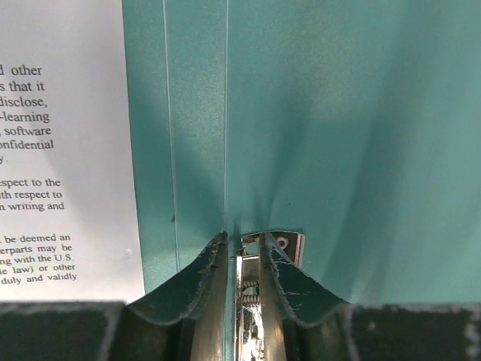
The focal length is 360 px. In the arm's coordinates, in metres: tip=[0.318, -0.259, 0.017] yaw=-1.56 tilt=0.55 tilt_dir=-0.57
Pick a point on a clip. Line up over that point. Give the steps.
Clip: at (248, 313)
Going straight down, the gripper lands at: (240, 241)
Error right in the image ≈ 0.003 m
Error up in the image ≈ -0.037 m
Image right, in the arm's axes = (cos(yaw), sin(yaw)) = (cos(-1.56), sin(-1.56)) = (0.011, -1.000)
Image up, in the arm's axes = (-sin(yaw), cos(yaw)) = (1.000, 0.011)
Move = error right × image right + error up × image up = 0.003 × (0.011, -1.000) + (-0.037) × (1.000, 0.011) = (-0.037, -0.003) m
New position = tip + move = (0.318, -0.259) + (-0.037, -0.003) = (0.281, -0.262) m
Length of the move = √((-0.037)² + (-0.003)²) = 0.037 m
Lined up already (within 0.02 m)? 0.037 ≥ 0.02, so no
